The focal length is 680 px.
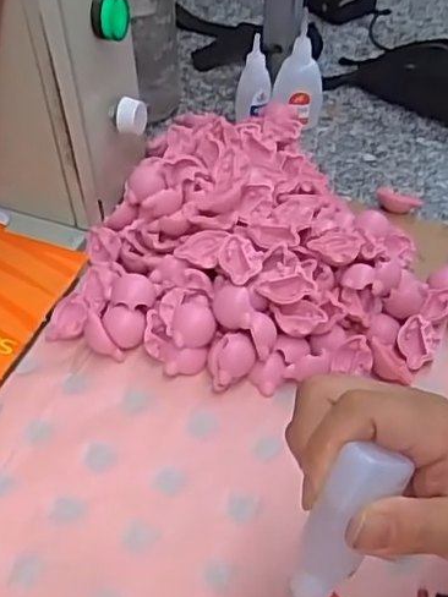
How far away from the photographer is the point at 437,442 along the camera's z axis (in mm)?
240

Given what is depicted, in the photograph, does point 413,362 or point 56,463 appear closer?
point 56,463

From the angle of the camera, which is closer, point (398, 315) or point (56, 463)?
point (56, 463)

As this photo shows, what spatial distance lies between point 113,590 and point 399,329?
24.5cm

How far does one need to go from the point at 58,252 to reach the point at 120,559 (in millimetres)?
229

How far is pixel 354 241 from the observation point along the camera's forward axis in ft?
1.51

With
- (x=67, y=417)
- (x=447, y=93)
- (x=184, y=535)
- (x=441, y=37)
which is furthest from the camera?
(x=441, y=37)

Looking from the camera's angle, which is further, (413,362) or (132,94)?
(132,94)

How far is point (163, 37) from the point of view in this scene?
598 millimetres

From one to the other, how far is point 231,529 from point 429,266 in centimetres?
25.8

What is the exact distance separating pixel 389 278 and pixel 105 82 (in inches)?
9.41

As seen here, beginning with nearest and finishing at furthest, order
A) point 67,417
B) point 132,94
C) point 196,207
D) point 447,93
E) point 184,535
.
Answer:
point 184,535 < point 67,417 < point 196,207 < point 132,94 < point 447,93

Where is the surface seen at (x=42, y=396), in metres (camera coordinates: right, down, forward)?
(-0.113, 0.062, 0.430)

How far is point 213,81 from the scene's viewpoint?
2.309 feet

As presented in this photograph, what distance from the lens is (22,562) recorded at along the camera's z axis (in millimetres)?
353

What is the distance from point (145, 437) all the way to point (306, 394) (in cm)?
18.0

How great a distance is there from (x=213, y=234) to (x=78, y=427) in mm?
151

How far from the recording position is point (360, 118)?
0.66 m

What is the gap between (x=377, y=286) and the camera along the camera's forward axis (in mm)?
449

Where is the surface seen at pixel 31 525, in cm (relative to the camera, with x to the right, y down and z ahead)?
(-10.4, 12.3, 36.7)

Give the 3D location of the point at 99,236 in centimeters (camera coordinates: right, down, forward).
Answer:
(-8.8, -4.3, 50.6)

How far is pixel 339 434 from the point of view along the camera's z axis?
0.764ft

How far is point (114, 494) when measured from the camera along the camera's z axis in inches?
15.12
